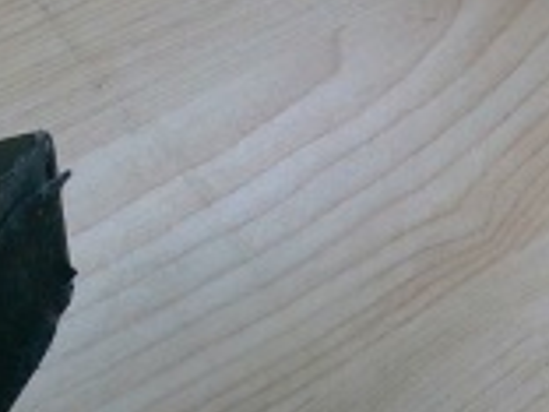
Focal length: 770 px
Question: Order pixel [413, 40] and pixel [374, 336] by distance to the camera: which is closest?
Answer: pixel [374, 336]

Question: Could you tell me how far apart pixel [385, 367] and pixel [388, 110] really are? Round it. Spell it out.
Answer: eight centimetres

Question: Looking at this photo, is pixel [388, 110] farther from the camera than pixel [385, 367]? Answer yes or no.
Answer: yes

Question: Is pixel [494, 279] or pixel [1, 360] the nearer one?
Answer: pixel [1, 360]

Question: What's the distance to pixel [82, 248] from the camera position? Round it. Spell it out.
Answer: nineteen centimetres

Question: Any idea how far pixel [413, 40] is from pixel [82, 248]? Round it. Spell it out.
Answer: twelve centimetres

